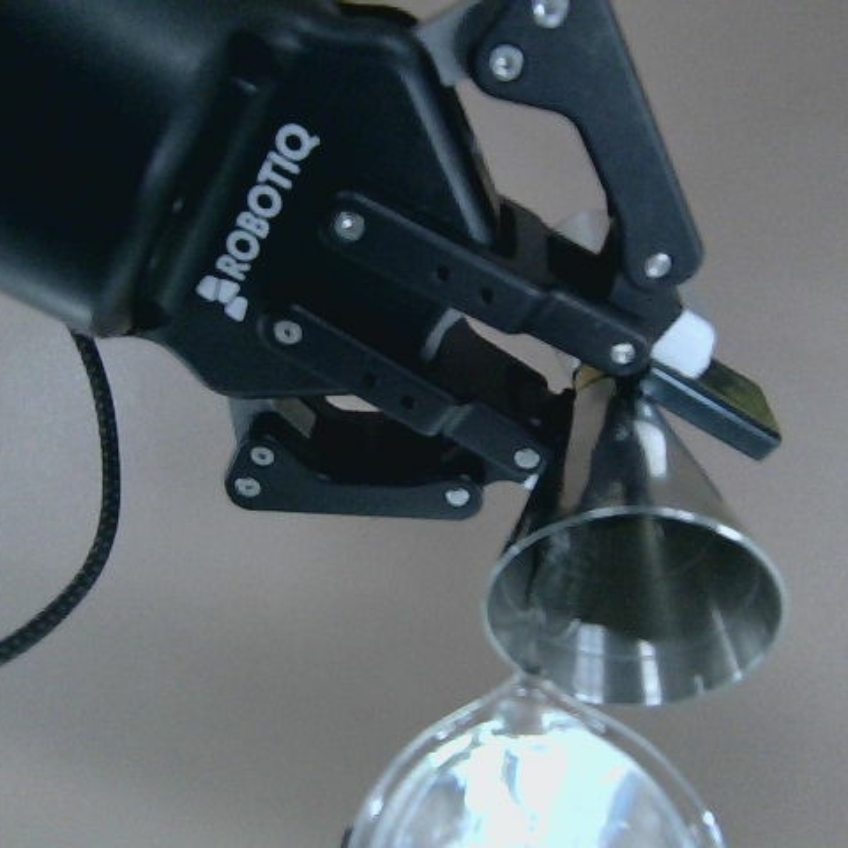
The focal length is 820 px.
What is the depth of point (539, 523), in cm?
12.7
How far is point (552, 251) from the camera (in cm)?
15.9
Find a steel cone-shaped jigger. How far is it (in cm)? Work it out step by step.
Pixel: (635, 596)
Endpoints: (589, 703), (699, 467)
Apparent size = √((699 - 589)² + (703 - 467)²) = 260 px
True size ≈ 4.6 cm
Depth = focal length · true size / apparent size = 820 · 4.6 / 260 = 14.5 cm
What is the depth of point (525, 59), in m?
0.126
